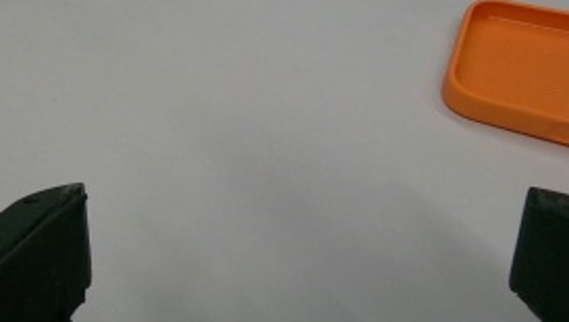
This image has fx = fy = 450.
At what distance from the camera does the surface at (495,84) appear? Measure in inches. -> 7.7
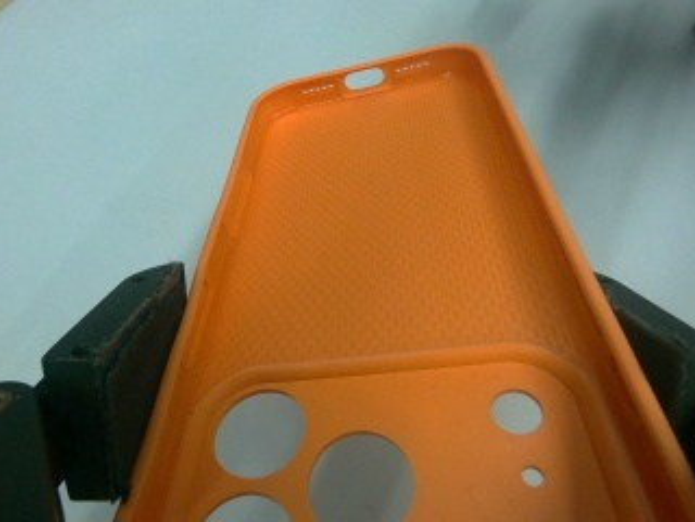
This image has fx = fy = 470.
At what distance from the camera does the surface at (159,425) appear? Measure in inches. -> 3.0
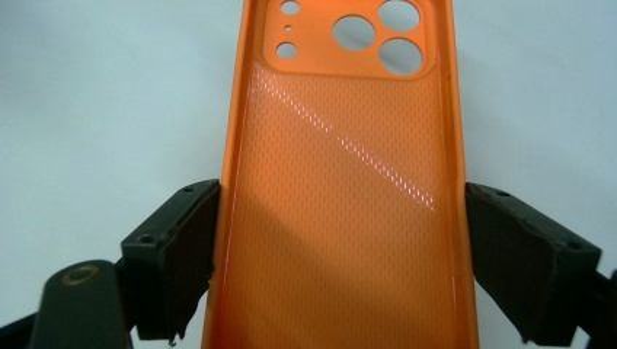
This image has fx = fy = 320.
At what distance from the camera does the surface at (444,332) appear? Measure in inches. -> 3.4
